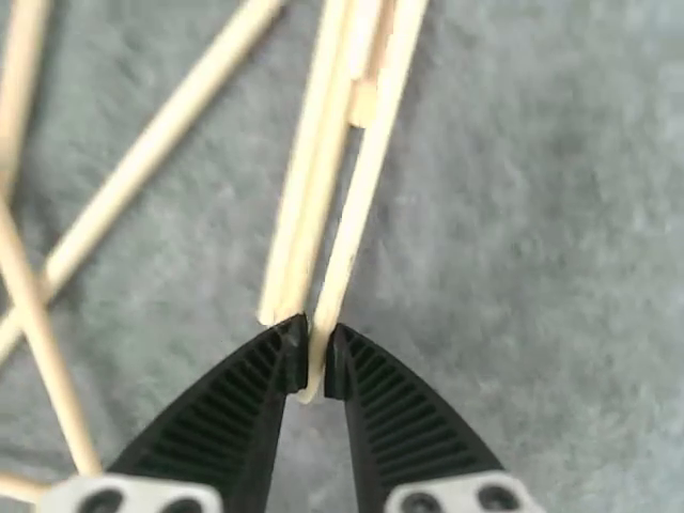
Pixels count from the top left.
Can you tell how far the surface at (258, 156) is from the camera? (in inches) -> Approximately 4.7 inches.
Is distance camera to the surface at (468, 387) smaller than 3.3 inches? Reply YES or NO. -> NO.
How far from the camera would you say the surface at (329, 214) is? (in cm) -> Estimated at 12.9 centimeters.
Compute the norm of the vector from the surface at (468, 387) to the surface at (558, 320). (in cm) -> Straight line: 3.7 centimeters.
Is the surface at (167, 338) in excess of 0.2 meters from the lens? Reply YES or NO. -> NO.
